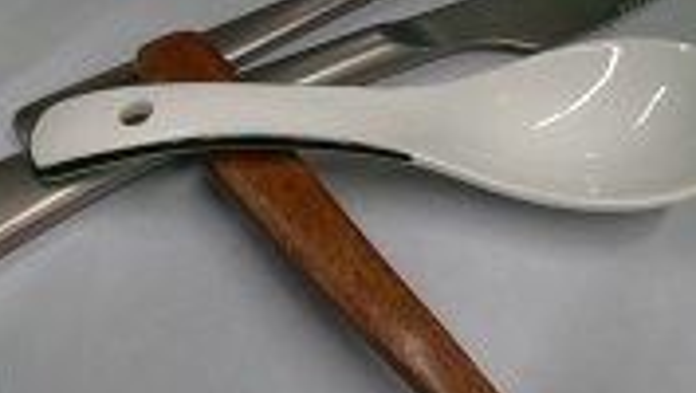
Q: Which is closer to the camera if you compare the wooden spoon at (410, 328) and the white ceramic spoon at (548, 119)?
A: The wooden spoon is in front.
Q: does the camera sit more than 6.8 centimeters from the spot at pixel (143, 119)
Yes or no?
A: Yes.
